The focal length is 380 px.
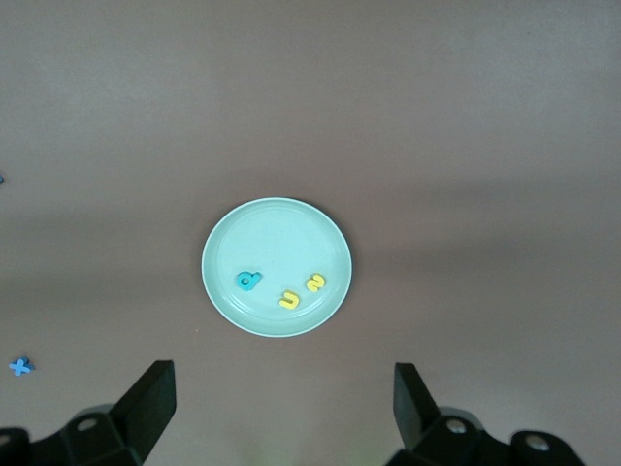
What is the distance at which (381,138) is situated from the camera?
47.4 cm

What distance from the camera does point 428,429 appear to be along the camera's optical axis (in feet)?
0.354

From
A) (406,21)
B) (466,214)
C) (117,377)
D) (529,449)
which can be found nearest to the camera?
(529,449)

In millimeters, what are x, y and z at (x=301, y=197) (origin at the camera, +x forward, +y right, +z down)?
(494, -15, -48)

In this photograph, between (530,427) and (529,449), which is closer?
(529,449)

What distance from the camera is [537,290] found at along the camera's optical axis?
0.537 metres

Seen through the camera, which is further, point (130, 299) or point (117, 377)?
point (117, 377)

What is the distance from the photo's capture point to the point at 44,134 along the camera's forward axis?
46.7 centimetres

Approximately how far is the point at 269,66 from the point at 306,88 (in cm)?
5.1

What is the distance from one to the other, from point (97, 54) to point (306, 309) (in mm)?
413

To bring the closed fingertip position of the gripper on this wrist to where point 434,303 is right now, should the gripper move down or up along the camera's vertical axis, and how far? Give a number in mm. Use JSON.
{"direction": "down", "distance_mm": 39}

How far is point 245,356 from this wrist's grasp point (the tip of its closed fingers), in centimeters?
42.8

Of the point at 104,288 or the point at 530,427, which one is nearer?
the point at 104,288

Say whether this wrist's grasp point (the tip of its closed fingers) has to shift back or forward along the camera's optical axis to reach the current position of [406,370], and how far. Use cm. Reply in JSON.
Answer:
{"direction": "back", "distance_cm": 2.6}

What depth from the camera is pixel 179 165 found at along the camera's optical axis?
48.0cm

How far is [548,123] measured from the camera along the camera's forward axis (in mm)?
471

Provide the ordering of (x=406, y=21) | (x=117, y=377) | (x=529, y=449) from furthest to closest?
1. (x=117, y=377)
2. (x=406, y=21)
3. (x=529, y=449)

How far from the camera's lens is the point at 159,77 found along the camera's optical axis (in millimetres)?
450

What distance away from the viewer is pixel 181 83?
0.452 metres

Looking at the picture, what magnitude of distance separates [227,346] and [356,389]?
21.0 centimetres

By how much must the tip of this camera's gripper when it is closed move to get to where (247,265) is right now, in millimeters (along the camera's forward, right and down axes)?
(353, -78, -17)

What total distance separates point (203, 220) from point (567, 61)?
496 mm

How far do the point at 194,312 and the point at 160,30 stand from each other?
366 millimetres

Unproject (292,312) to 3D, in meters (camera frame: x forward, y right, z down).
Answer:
(0.535, -0.029, 0.110)

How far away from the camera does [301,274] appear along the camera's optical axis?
20.53 inches

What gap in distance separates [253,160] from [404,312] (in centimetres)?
30.0

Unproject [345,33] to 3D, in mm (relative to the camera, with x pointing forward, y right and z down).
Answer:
(439, 39, -236)
